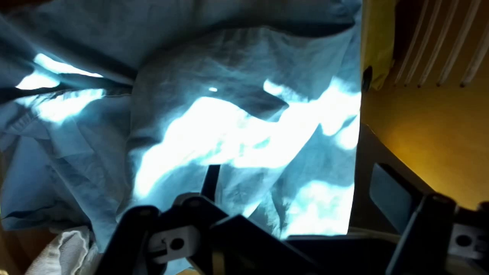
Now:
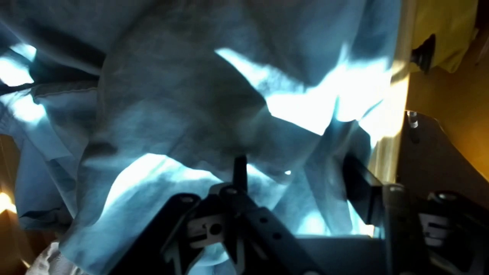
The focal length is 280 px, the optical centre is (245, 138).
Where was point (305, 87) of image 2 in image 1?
[308, 99]
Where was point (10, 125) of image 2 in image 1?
[27, 125]
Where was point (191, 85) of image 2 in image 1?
[223, 95]
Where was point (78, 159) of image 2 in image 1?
[99, 154]
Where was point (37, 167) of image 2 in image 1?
[32, 167]
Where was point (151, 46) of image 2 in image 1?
[194, 66]
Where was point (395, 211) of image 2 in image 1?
on the gripper
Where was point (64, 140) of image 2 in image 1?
[87, 138]
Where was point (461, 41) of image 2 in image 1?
[384, 68]
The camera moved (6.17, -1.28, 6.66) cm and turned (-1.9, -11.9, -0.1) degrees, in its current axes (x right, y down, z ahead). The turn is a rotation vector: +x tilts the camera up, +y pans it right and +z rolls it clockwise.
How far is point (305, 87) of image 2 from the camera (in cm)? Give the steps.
Match in image 1: (308, 99)
Lens distortion: small
Without the rotation = (308, 99) rotated by (1.9, 11.9, 0.1) degrees = (374, 86)
Parallax in x = 374 - 305 = 69 px
Pixels from centre = 374 - 245 = 129 px
Depth = (focal length * move right - pixels from centre * move ahead) / parallax = (280 * 6.17 - 129 * 6.66) / 69 = (1727.6 - 859.14) / 69 = 868.46 / 69 = 12.6 cm
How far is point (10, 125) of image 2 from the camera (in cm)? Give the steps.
Match in image 1: (27, 125)
Lens distortion: small
Without the rotation = (27, 125) rotated by (1.9, 11.9, 0.1) degrees = (108, 118)
Parallax in x = 108 - 10 = 98 px
Pixels from centre = 108 - 245 = -137 px
Depth = (focal length * move right - pixels from centre * move ahead) / parallax = (280 * 6.17 - (-137) * 6.66) / 98 = (1727.6 - (-912.42)) / 98 = 2640.02 / 98 = 26.9 cm
